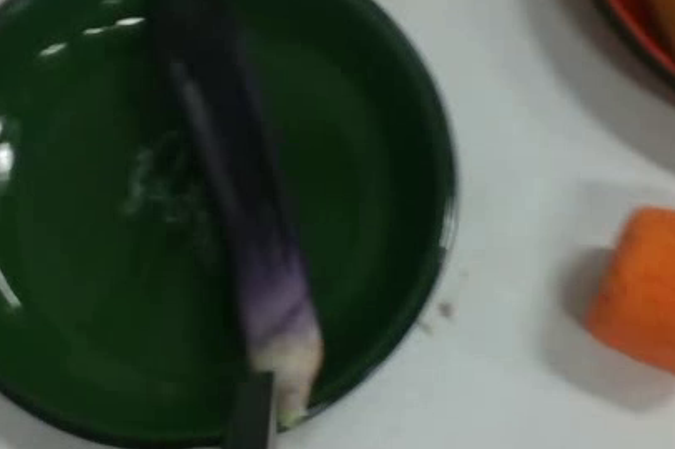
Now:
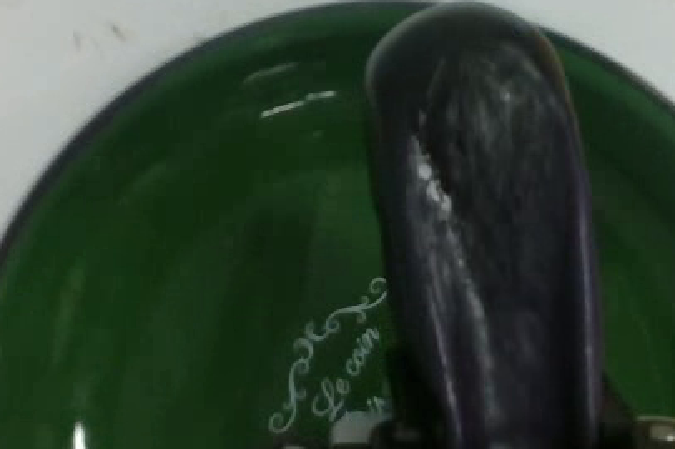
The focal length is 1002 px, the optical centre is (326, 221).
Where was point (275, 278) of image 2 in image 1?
[114, 117]
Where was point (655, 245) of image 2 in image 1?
[347, 71]
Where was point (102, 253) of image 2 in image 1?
out of view
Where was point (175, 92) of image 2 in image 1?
out of view
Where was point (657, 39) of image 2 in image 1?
out of view
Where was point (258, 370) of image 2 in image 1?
[106, 173]
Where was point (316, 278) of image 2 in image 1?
[141, 114]
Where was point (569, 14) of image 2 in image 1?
out of view
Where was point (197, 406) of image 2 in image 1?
[67, 199]
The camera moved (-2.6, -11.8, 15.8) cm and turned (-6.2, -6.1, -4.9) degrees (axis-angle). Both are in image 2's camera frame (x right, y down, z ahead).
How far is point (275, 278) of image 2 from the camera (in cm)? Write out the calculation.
Same point in image 1: (114, 117)
Lens distortion: small
With the camera's turn undone = (114, 117) rotated by (6.2, 6.1, 4.9) degrees = (235, -5)
Disparity in y = -5 - 278 = -283 px
Pixels from centre = -5 - 221 = -226 px
Depth = (focal length * move down - pixels from centre * move ahead) / disparity = (1002 * (-11.8) - (-226) * 15.8) / (-283) = (-11823.6 - (-3570.8)) / (-283) = -8252.8 / (-283) = 29.2 cm
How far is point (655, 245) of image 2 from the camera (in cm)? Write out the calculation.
Same point in image 1: (347, 71)
Lens distortion: small
With the camera's turn undone = (347, 71) rotated by (6.2, 6.1, 4.9) degrees = (474, -37)
Disparity in y = -37 - 245 = -282 px
Pixels from centre = -37 - 221 = -258 px
Depth = (focal length * move down - pixels from centre * move ahead) / disparity = (1002 * (-11.8) - (-258) * 15.8) / (-282) = (-11823.6 - (-4076.4)) / (-282) = -7747.2 / (-282) = 27.5 cm
